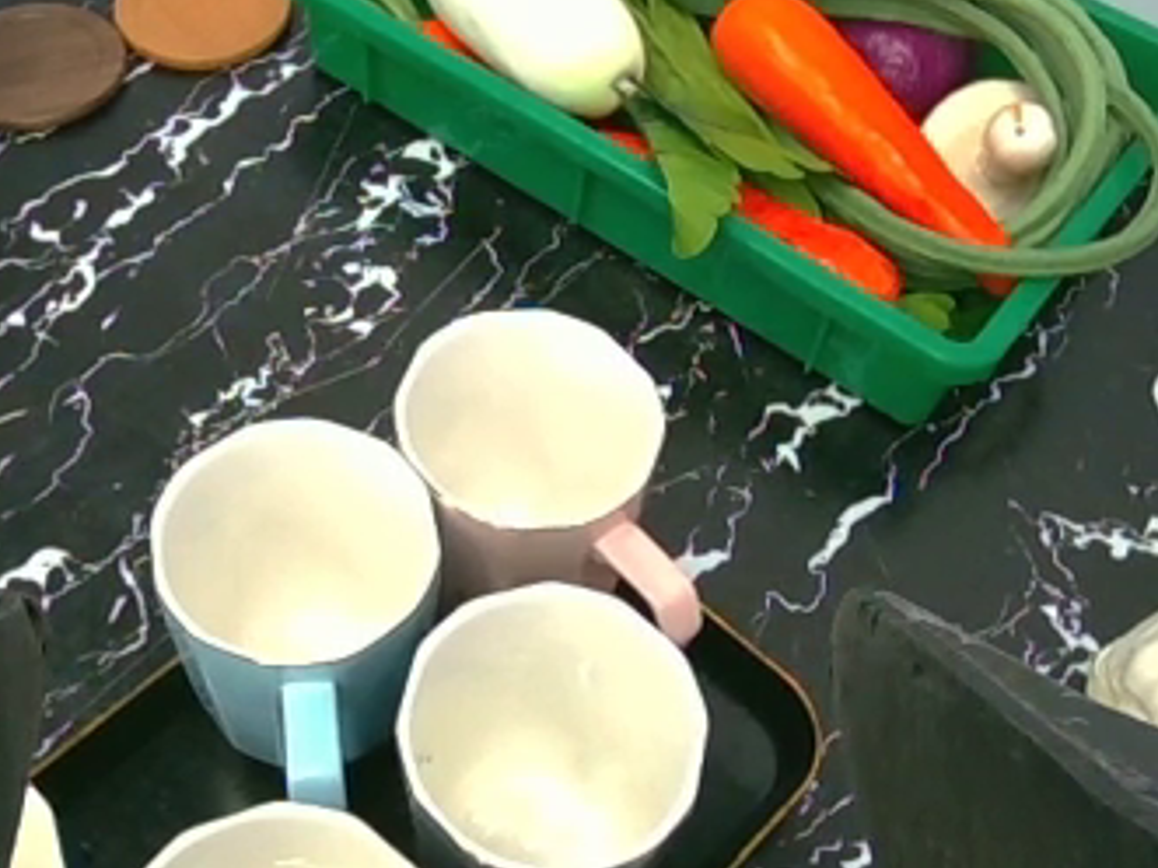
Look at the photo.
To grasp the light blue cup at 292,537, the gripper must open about 79 millimetres.
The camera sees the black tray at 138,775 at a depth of 465 millimetres.
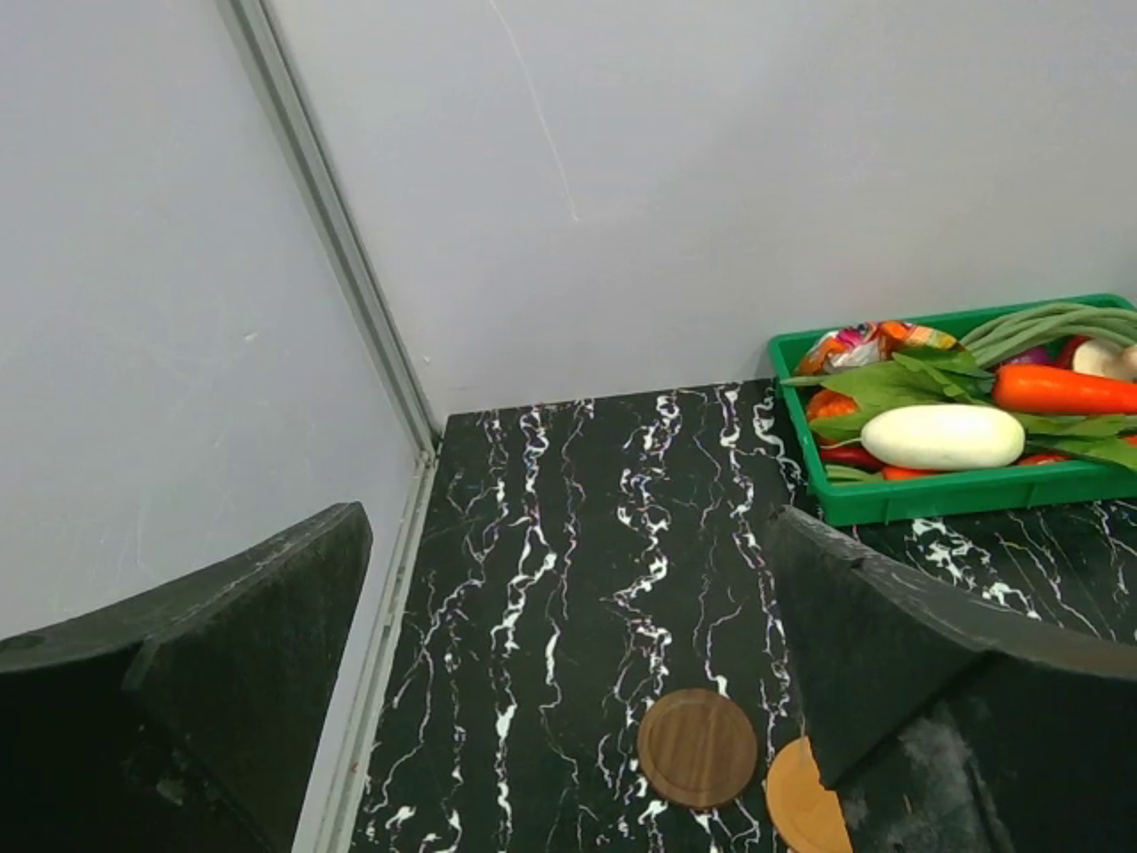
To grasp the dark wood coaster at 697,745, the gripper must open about 87 millimetres.
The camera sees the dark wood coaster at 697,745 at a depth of 517 millimetres.
